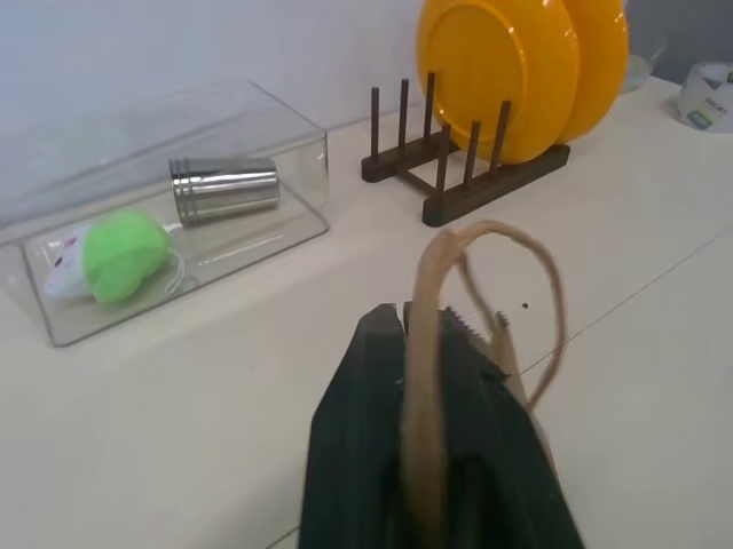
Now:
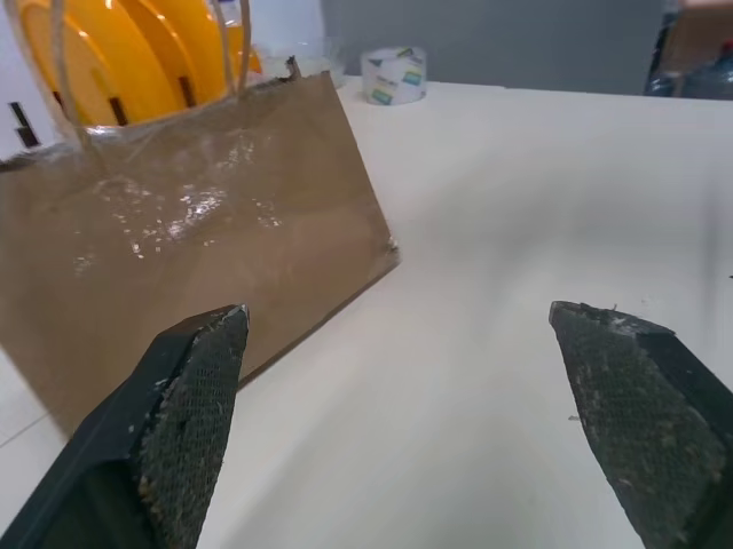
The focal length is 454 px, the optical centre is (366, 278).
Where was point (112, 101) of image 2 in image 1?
[505, 103]
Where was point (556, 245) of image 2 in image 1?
out of view
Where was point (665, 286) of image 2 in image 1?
out of view
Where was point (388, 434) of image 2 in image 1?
out of view
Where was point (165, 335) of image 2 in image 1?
on the gripper
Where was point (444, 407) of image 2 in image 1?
out of view
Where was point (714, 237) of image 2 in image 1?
out of view
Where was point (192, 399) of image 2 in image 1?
on the gripper
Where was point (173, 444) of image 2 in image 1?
on the gripper
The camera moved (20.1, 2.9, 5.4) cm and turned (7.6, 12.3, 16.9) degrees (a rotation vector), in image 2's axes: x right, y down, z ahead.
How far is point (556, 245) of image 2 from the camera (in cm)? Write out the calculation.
In image 1: out of view, so can't triangulate
Estimated depth ≈ 30.9 cm
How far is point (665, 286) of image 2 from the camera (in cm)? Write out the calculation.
In image 1: out of view, so can't triangulate
Estimated depth ≈ 26.6 cm
